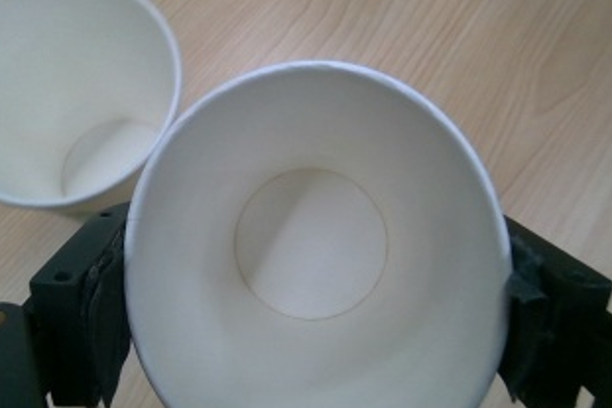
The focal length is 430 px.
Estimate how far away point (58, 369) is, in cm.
7.2
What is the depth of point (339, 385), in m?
0.094
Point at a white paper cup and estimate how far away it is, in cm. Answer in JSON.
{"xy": [317, 253], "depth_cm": 12.7}
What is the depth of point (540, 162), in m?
0.203
